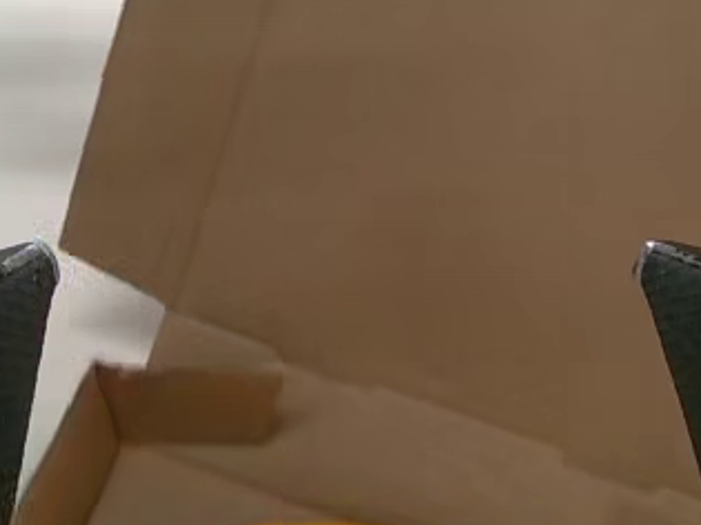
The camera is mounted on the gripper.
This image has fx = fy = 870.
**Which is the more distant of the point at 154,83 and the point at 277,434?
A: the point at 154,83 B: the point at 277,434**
B

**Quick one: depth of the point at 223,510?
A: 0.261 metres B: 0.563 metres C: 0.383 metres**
A

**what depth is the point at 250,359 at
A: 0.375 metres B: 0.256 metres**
B

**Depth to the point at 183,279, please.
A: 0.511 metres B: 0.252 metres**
B

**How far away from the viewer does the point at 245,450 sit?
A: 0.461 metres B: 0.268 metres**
B

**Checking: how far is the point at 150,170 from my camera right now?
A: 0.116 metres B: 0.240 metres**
B

